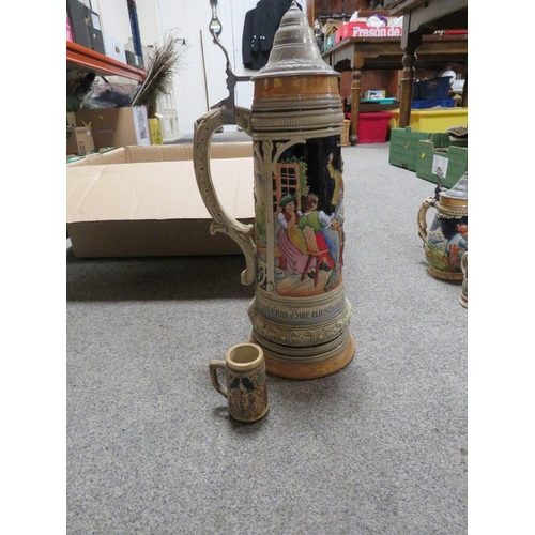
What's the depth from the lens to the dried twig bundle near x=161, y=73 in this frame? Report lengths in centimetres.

The depth is 322.1 cm.

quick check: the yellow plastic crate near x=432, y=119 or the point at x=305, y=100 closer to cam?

The point at x=305, y=100 is closer.

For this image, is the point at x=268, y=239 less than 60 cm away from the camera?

no

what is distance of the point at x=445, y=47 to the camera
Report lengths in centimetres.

That's 348.3 cm.

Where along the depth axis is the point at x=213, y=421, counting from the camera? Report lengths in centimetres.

128.3 cm.

